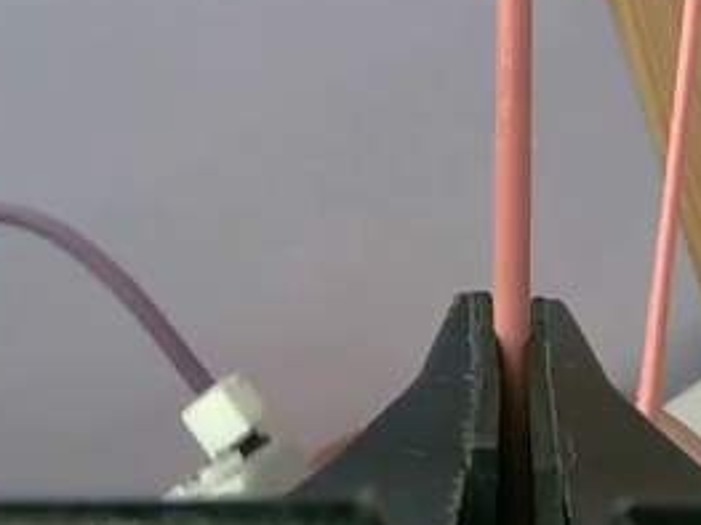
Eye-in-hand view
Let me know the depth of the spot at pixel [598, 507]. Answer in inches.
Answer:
3
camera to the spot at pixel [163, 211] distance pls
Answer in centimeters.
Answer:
81
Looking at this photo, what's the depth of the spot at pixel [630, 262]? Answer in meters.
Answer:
0.97
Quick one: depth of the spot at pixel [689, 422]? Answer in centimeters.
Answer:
93
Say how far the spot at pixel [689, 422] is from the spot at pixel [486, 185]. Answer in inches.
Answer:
11
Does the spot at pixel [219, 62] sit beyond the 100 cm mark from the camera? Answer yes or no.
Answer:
no
